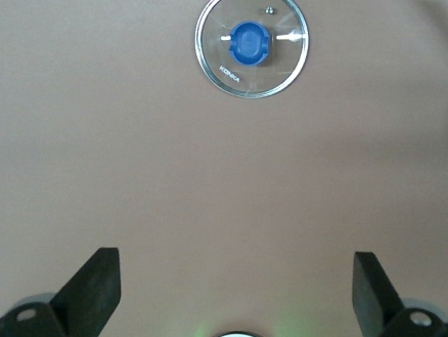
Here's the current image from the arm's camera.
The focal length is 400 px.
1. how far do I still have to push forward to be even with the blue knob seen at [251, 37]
about 0.397 m
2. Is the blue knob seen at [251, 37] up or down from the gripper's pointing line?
up
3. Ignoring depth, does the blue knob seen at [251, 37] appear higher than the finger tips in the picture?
yes
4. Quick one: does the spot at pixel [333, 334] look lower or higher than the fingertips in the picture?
lower
